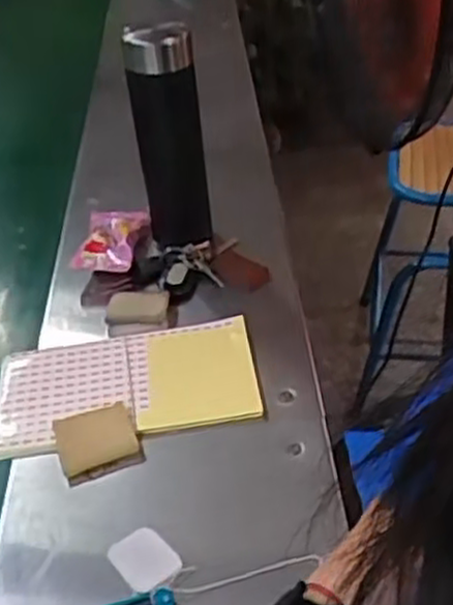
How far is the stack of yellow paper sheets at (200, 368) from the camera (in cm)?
68.0
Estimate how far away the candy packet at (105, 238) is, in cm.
83.1
